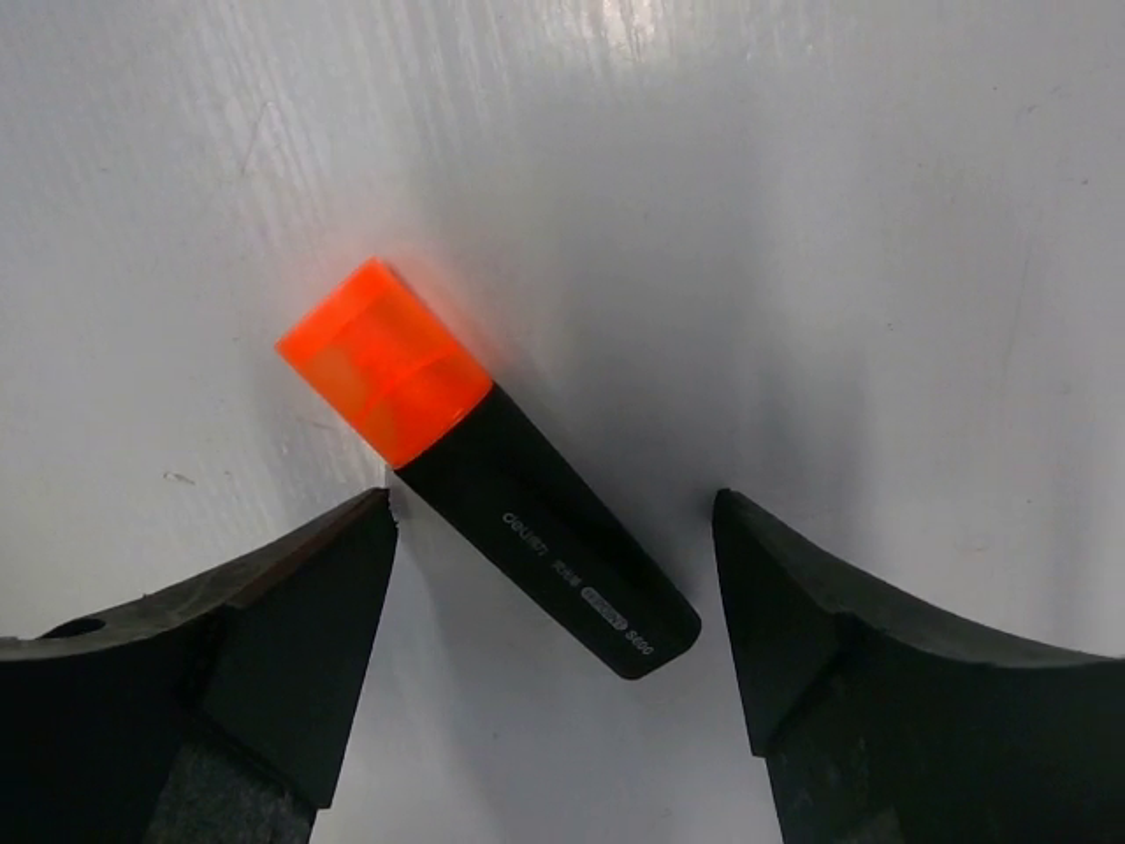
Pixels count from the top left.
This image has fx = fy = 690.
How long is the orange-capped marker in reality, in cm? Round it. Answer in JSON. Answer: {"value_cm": 10}
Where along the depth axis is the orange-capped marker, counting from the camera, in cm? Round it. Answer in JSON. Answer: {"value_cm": 12}
